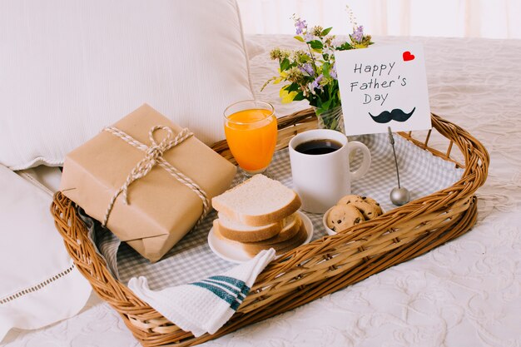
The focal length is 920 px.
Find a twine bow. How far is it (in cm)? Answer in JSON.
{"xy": [154, 161], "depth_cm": 125.0}
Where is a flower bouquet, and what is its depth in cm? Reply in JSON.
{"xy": [315, 70], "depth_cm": 135.0}
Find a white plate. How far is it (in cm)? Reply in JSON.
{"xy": [240, 253], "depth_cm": 119.7}
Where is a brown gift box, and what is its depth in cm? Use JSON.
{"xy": [150, 191], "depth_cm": 122.4}
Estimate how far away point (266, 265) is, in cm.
109.9
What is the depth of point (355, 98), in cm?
129.4
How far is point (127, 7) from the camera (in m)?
1.458
